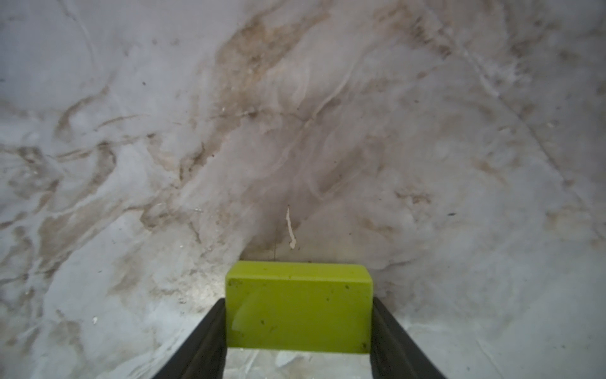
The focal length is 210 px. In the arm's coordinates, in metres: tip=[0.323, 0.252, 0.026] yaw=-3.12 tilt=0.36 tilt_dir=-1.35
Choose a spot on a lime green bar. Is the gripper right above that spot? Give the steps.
Lime green bar: at (299, 308)
Spot straight below the gripper: (296, 309)
Gap right in the image ≈ 0.001 m
Gap up in the image ≈ 0.006 m
Image right, in the arm's axes = (cos(yaw), sin(yaw)) = (cos(-3.12), sin(-3.12)) = (-1.000, -0.022)
Image up, in the arm's axes = (-sin(yaw), cos(yaw)) = (0.022, -1.000)
Move = gap right · image right + gap up · image up = 0.001 · (-1.000, -0.022) + 0.006 · (0.022, -1.000) = (-0.001, -0.006) m
Target = tip + move = (0.323, 0.252) + (-0.001, -0.006) = (0.322, 0.246) m
Length of the move = √((-0.001)² + (-0.006)²) = 0.006 m
Lined up (within 0.02 m)? 0.006 < 0.02, so yes
